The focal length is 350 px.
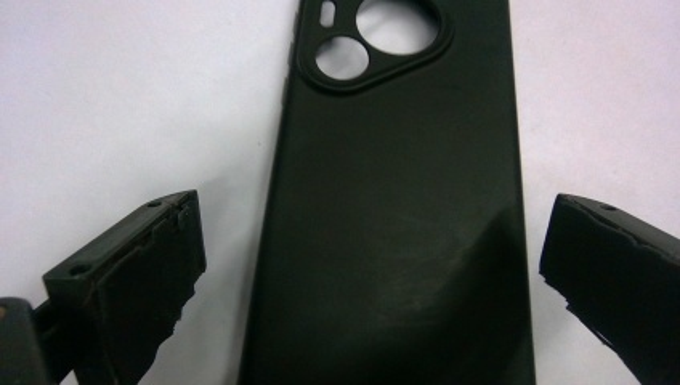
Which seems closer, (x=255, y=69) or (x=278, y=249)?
(x=278, y=249)

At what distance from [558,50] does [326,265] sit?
124 millimetres

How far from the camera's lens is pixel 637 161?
12.0 centimetres

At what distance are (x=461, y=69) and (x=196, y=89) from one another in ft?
0.31

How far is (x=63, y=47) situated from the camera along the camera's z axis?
0.413ft

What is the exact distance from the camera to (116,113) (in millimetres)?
119

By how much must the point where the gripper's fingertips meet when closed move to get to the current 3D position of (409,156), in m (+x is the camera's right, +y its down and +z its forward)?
(0.009, -0.017, -0.016)

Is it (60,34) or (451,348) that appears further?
(60,34)

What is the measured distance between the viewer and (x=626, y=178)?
0.388 feet

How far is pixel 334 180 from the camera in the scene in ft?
0.31

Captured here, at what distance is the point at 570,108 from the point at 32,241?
0.606 feet

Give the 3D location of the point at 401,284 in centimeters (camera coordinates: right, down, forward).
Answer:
(1.6, 2.3, 8.8)

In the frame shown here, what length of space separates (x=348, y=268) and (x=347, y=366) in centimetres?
2.3

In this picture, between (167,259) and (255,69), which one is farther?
(255,69)

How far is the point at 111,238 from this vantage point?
6.4 centimetres

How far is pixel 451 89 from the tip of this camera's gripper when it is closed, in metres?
0.05

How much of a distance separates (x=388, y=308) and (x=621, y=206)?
3.56 inches

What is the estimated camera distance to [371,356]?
8.3 centimetres

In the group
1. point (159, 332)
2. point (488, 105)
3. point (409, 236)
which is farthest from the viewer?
point (488, 105)

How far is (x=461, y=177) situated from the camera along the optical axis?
9.5 centimetres

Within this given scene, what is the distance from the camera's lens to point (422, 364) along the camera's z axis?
3.27 inches

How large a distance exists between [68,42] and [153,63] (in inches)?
1.31

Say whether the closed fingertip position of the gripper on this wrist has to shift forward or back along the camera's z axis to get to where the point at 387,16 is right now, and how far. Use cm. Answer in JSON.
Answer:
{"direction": "forward", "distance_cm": 2.3}

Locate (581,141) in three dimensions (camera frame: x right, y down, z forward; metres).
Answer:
(0.086, -0.018, 0.122)

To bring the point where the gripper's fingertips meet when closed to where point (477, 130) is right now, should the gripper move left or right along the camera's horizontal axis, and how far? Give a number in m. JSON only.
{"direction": "right", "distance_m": 0.029}

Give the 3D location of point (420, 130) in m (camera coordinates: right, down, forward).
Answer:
(0.024, -0.018, 0.099)

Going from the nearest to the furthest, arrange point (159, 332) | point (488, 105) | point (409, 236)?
point (159, 332) → point (409, 236) → point (488, 105)
